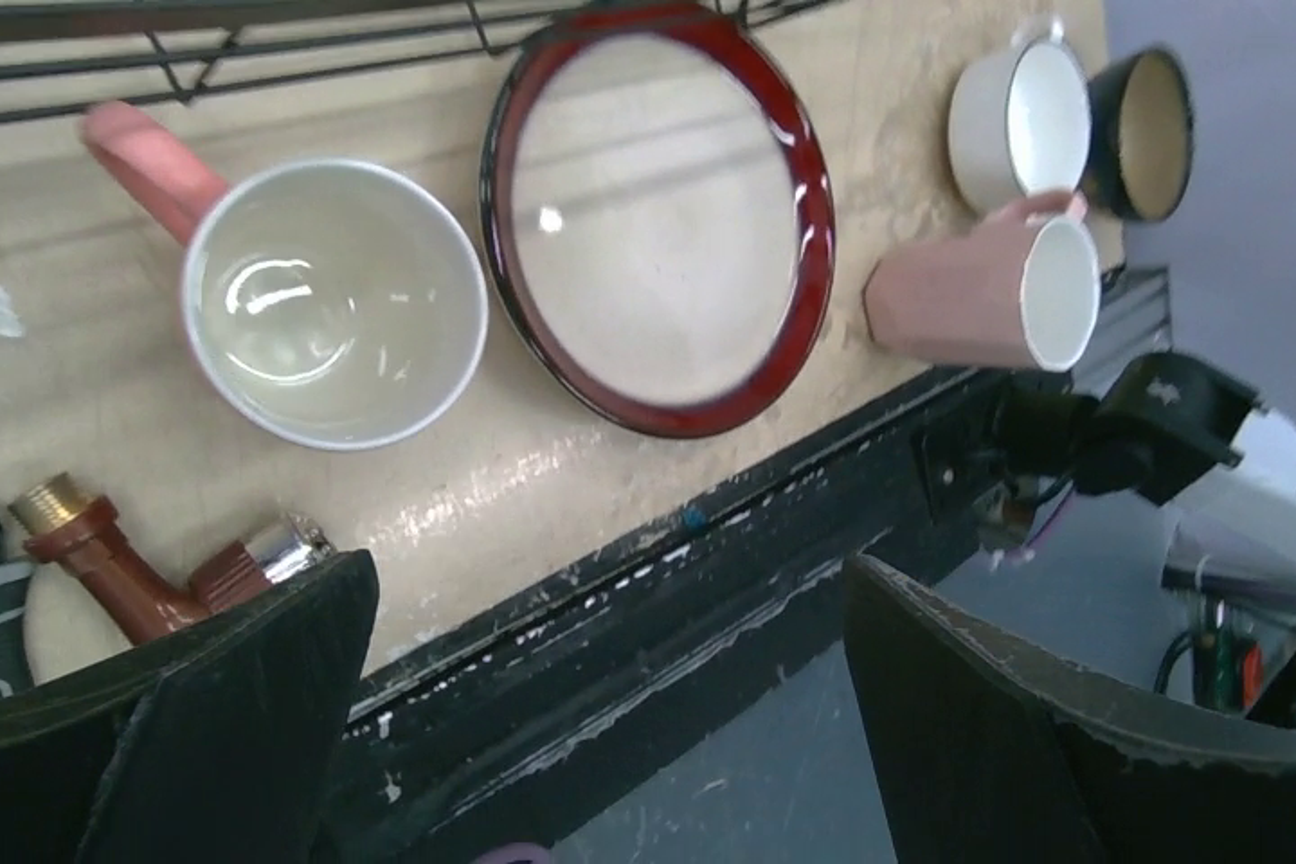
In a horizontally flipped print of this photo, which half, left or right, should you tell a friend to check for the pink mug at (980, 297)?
left
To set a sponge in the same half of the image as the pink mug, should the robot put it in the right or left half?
right
